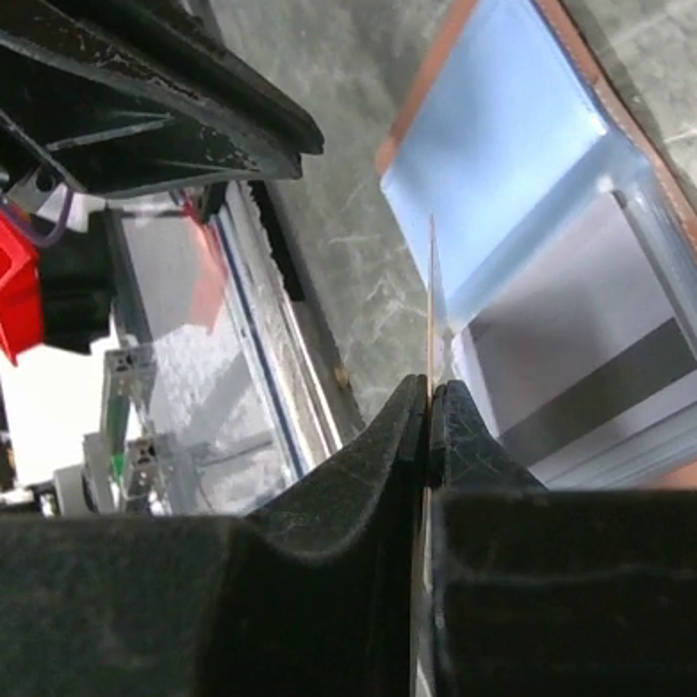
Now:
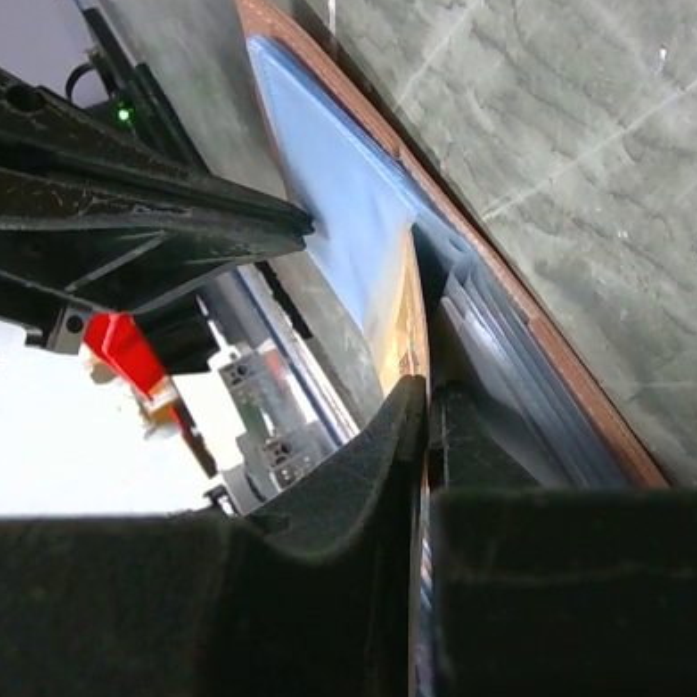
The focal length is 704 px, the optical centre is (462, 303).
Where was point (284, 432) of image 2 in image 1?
[156, 432]
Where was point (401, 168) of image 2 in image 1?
[594, 95]
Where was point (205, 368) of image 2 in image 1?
[86, 350]
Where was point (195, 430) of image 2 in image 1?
[5, 435]
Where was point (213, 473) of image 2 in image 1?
[6, 488]
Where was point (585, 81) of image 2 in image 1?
out of view
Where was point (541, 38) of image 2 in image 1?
out of view
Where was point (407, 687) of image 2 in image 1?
on the gripper
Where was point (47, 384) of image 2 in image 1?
out of view
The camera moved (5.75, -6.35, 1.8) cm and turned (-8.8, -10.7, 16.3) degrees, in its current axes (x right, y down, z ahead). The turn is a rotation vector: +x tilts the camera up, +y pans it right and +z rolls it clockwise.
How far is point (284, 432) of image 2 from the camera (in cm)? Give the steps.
Match in image 1: (156, 432)
Lens distortion: small
Corrected for the turn = (156, 432) rotated by (8.8, 10.7, -16.3) degrees = (335, 376)
Shift in y = 376 - 432 = -56 px
Pixels from centre = 376 - 303 = 73 px
Depth = (focal length * move down - pixels from centre * move ahead) / shift = (704 * (-6.35) - 73 * 1.8) / (-56) = (-4470.4 - 131.4) / (-56) = -4601.8 / (-56) = 82.2 cm
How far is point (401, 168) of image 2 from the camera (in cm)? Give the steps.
Match in image 1: (594, 95)
Lens distortion: small
Corrected for the turn = (594, 95) rotated by (8.8, 10.7, -16.3) degrees = (659, -94)
Shift in y = -94 - 168 = -262 px
Pixels from centre = -94 - 303 = -397 px
Depth = (focal length * move down - pixels from centre * move ahead) / shift = (704 * (-6.35) - (-397) * 1.8) / (-262) = (-4470.4 - (-714.6)) / (-262) = -3755.8 / (-262) = 14.3 cm
